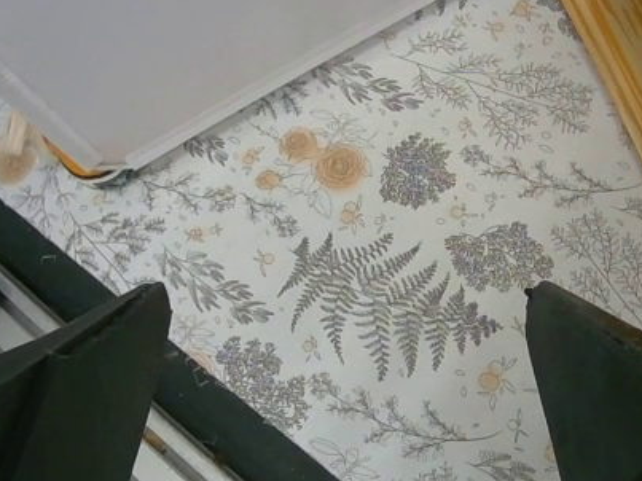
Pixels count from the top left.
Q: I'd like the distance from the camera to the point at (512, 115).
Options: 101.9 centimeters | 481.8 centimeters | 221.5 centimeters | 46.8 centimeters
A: 46.8 centimeters
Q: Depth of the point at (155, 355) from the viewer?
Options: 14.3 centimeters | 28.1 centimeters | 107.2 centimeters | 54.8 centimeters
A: 14.3 centimeters
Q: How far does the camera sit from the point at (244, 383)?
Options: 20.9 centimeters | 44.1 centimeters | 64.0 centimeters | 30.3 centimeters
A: 44.1 centimeters
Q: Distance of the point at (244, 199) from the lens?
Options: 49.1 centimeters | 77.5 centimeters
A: 49.1 centimeters
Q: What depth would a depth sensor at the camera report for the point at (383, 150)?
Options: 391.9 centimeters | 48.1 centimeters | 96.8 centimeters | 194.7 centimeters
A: 48.1 centimeters
